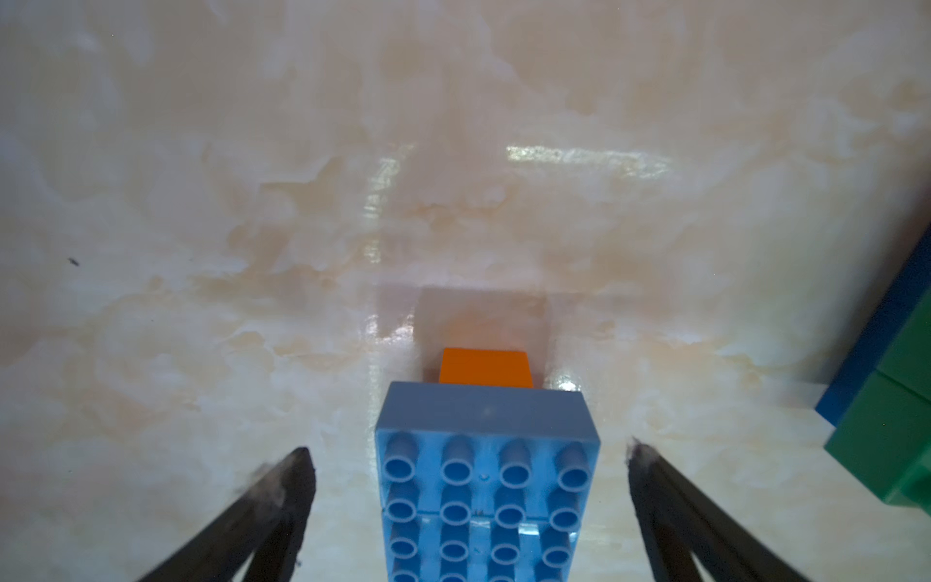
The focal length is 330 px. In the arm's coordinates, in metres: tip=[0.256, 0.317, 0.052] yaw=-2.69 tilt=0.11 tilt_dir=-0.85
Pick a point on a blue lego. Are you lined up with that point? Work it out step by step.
Blue lego: at (484, 483)
Spot straight below the gripper: (465, 473)
Error right in the picture ≈ 0.005 m
Error up in the picture ≈ 0.002 m
Picture right, in the arm's axes = (cos(yaw), sin(yaw)) = (cos(-2.69), sin(-2.69)) = (-0.900, -0.436)
Picture up, in the arm's axes = (-sin(yaw), cos(yaw)) = (0.436, -0.900)
Move = error right × picture right + error up × picture up = 0.005 × (-0.900, -0.436) + 0.002 × (0.436, -0.900) = (-0.004, -0.004) m
Target = tip + move = (0.256, 0.317) + (-0.004, -0.004) = (0.252, 0.313) m
Length of the move = √((-0.004)² + (-0.004)²) = 0.006 m
Lined up (within 0.02 m)? 0.006 < 0.02, so yes
